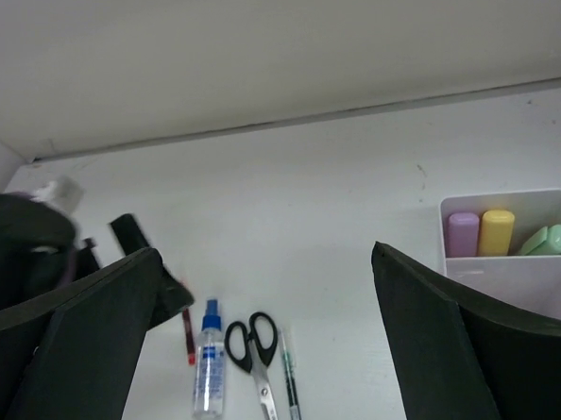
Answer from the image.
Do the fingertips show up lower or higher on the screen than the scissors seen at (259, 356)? Higher
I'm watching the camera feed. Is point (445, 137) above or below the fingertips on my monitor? Above
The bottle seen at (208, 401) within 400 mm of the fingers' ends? Yes
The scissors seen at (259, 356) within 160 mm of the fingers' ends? No
